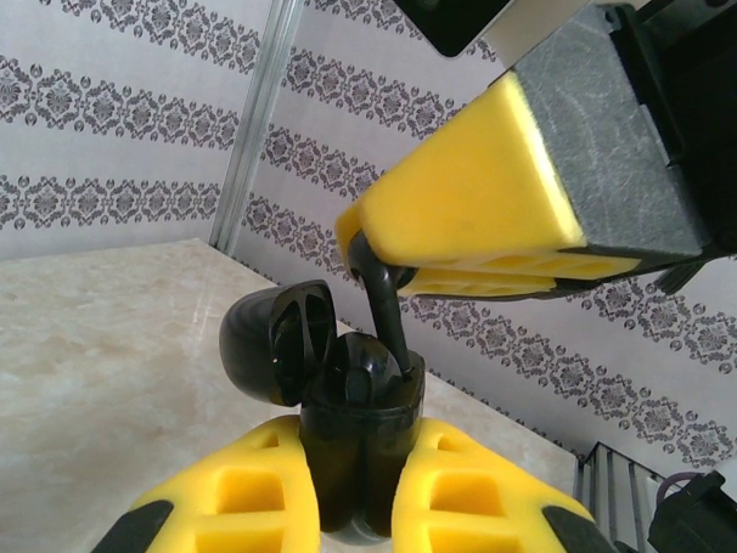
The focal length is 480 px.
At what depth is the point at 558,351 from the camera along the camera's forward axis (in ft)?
2.309

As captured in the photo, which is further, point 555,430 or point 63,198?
point 555,430

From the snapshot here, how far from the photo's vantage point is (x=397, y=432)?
7.6 centimetres

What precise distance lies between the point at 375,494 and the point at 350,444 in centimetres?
1.0

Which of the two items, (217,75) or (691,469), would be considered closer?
(691,469)

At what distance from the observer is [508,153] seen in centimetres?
8.8

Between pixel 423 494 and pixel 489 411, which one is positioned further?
pixel 489 411

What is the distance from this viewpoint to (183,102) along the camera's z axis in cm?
72.6

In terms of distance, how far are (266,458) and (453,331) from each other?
2.347 ft

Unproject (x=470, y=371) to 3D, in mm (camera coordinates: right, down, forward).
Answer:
(161, 151, 765)

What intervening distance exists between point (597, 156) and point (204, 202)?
2.789ft

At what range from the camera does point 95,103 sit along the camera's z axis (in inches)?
23.94

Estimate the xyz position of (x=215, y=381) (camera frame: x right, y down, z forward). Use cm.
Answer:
(-16.5, 11.3, 51.2)

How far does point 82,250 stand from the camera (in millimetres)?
683

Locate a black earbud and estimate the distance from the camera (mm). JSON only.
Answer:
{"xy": [386, 312], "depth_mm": 96}

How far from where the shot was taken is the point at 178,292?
0.661 m

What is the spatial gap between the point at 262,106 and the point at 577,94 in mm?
829

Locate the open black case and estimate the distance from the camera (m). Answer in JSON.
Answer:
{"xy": [358, 407], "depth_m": 0.075}

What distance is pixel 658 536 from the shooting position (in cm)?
37.2
